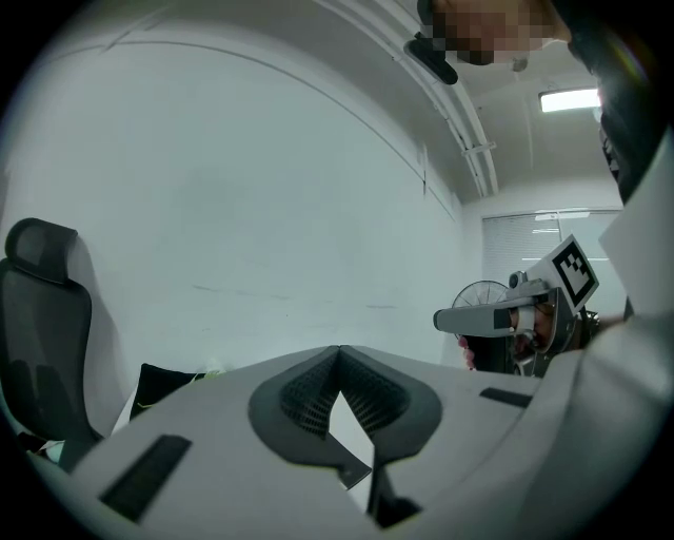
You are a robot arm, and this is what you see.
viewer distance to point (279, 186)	533 millimetres
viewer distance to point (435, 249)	1326 millimetres
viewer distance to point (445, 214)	1542 millimetres
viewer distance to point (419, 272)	1139 millimetres
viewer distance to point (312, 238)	619 millimetres
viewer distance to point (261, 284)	508 millimetres
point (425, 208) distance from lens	1222 millimetres
